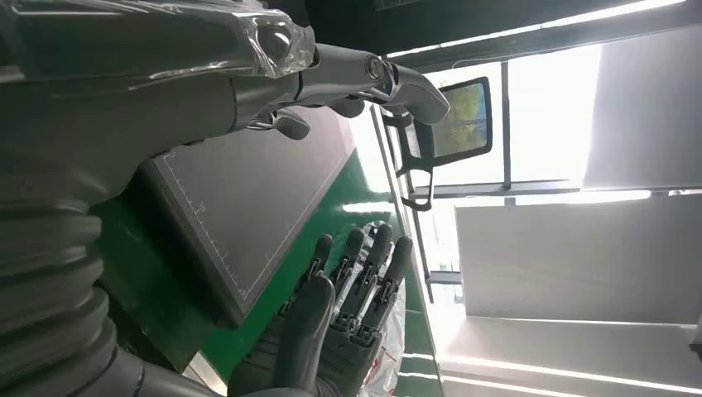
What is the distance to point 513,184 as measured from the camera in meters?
3.454

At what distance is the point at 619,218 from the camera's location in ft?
10.488

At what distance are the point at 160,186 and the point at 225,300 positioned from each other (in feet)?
0.416

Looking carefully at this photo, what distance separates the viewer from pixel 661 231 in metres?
3.132

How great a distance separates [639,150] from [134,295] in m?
3.664

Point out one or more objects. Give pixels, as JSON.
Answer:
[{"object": "plate", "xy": [249, 190]}]

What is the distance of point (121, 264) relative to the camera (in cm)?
28.6

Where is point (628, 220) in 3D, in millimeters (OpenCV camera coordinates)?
(2489, 167, 3178)

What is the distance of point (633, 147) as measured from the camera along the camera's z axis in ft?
9.509

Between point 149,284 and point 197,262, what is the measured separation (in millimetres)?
43

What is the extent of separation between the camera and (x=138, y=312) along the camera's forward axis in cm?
29.8

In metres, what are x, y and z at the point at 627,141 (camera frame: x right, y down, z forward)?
(2.259, -0.500, 2.891)

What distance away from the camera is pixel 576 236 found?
3.389 m

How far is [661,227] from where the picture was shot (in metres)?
3.116

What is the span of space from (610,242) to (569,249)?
0.346 meters
